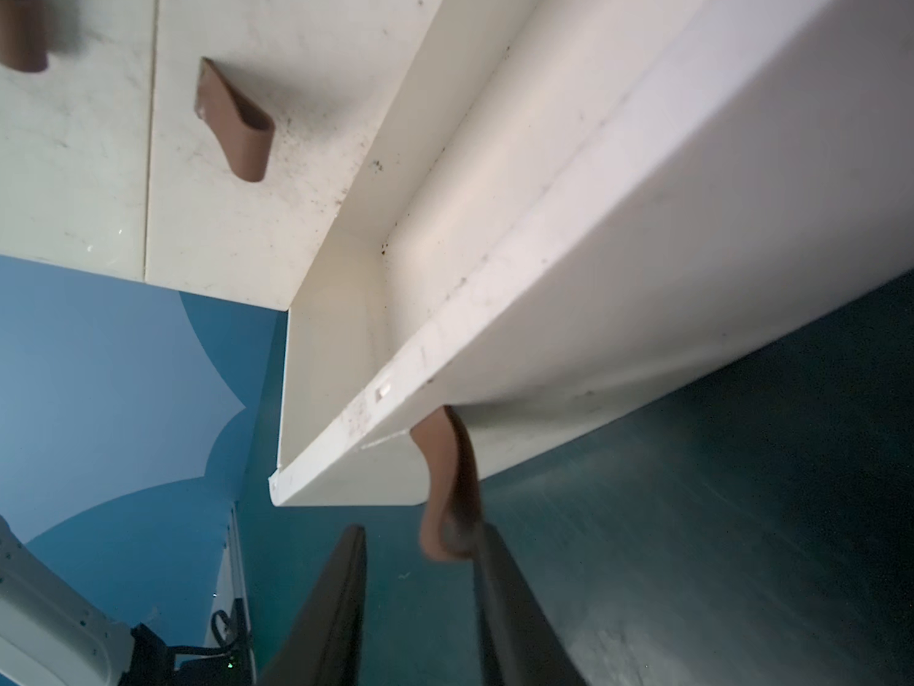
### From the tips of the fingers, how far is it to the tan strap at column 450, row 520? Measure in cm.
Approx. 1.3 centimeters

